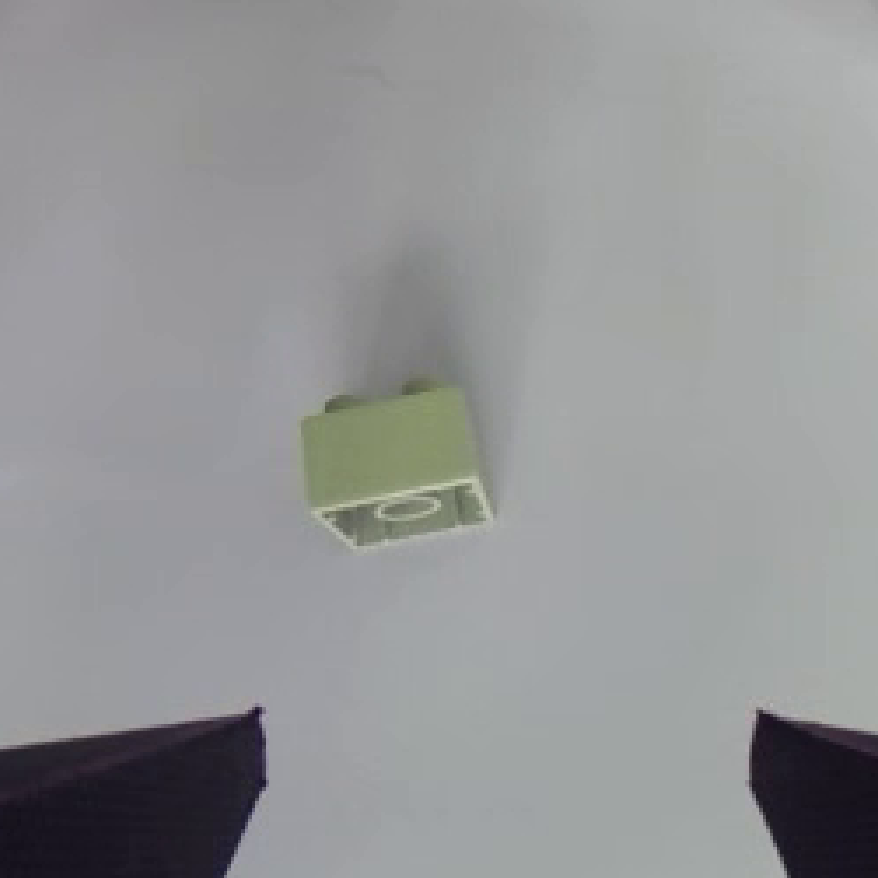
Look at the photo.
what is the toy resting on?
a plain grey-white surface
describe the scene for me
A single light green toy brick lies on its side on a plain grey-white surface, with its hollow underside facing the camera. Two dark gripper fingers poke in at the bottom left and bottom right corners. The gripper is open and nothing is between the fingertips.
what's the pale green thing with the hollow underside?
It's a toy building brick with studs, lying on its side.
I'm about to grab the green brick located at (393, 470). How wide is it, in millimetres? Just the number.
33
